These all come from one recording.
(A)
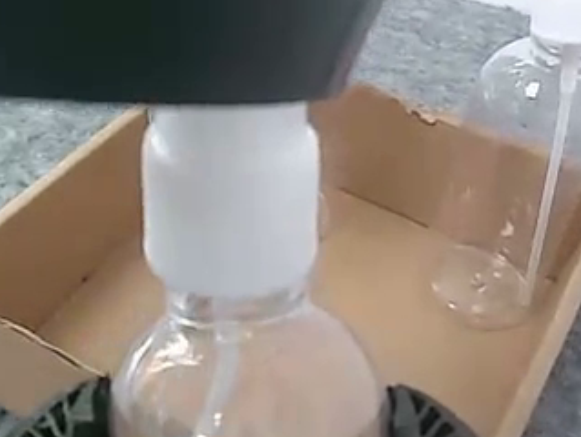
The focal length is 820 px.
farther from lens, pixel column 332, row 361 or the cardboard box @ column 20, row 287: The cardboard box @ column 20, row 287
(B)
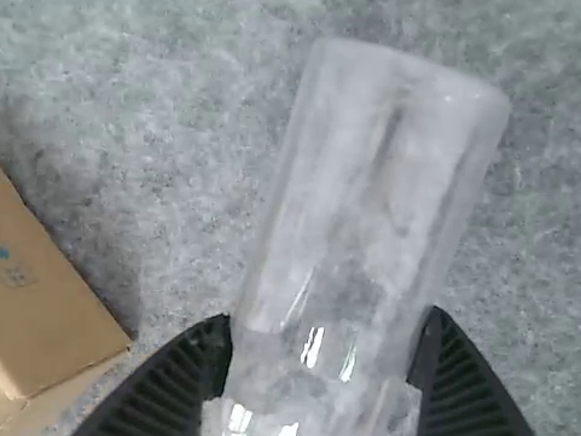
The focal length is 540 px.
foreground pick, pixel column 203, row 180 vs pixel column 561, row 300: Pixel column 561, row 300
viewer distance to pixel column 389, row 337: 5.3 inches
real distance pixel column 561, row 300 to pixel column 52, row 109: 7.4 inches
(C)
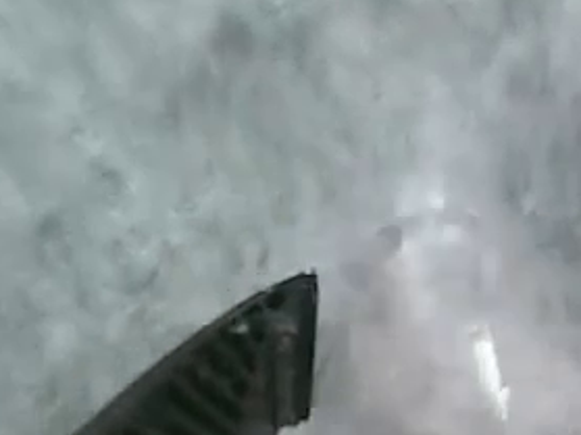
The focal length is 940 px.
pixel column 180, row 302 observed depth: 5.9 inches
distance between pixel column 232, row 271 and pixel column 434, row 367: 1.4 inches
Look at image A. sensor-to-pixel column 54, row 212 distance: 10.9 inches
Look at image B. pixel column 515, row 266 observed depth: 6.4 inches
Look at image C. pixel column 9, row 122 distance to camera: 5.6 inches
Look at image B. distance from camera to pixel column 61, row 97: 8.2 inches
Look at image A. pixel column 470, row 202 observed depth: 12.9 inches
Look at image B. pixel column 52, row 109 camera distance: 8.3 inches
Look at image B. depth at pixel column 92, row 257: 8.2 inches
